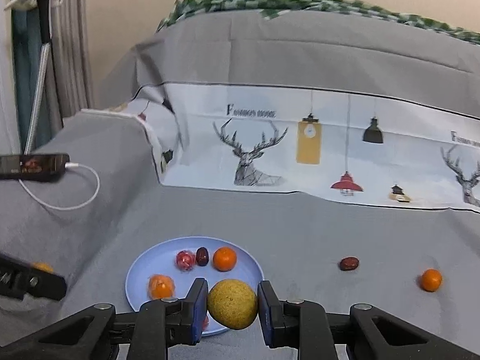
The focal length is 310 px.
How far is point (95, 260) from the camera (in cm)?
47.4
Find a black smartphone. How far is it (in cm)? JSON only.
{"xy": [37, 167], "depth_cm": 40.4}
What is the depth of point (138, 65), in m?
0.793
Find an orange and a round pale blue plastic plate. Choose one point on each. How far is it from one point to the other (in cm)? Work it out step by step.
Orange: pixel (226, 256), depth ≈ 46.7 cm
Round pale blue plastic plate: pixel (157, 259), depth ≈ 47.7 cm
Gap in the image plane ≈ 11.0 cm
Depth gap = 47.7 - 46.7 = 1.0 cm
Straight-line distance = √(gap in the image plane² + depth gap²) = √(11.0² + 1.0²) = 11.0 cm
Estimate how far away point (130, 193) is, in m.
0.587
